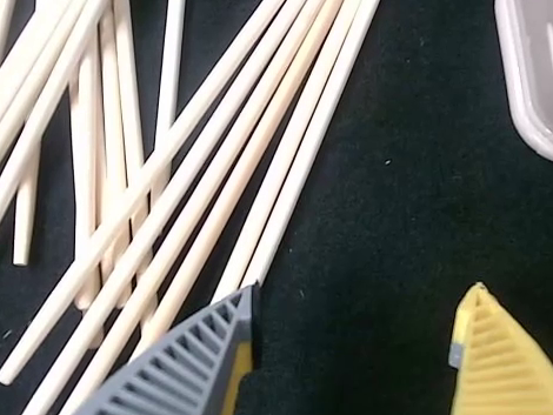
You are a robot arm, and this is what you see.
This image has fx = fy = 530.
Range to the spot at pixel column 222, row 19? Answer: Looks like 187 millimetres.
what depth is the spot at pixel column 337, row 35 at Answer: Around 177 millimetres.
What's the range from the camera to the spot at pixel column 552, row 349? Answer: The spot at pixel column 552, row 349 sits about 144 millimetres away.
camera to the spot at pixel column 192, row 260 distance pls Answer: Somewhere near 160 millimetres.
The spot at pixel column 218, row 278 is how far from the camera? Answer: About 162 millimetres.
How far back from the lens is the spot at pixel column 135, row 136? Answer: Depth: 174 millimetres.
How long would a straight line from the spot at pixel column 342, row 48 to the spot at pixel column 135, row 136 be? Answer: My estimate is 73 millimetres.
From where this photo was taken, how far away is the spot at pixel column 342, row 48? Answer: The spot at pixel column 342, row 48 sits about 175 millimetres away.
